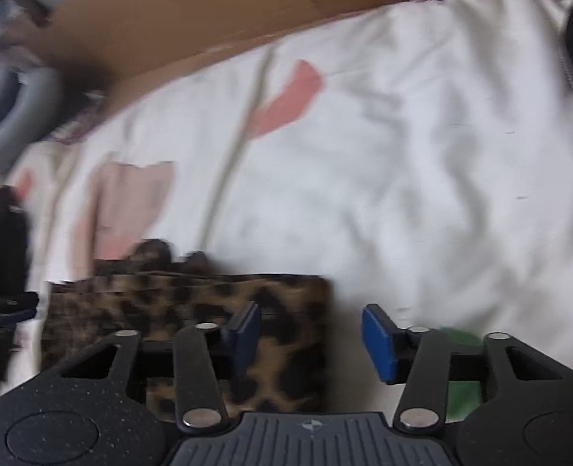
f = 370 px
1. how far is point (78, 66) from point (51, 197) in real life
around 30.0 cm
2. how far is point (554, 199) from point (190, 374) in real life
around 16.0 cm
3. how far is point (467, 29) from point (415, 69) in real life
around 4.6 cm
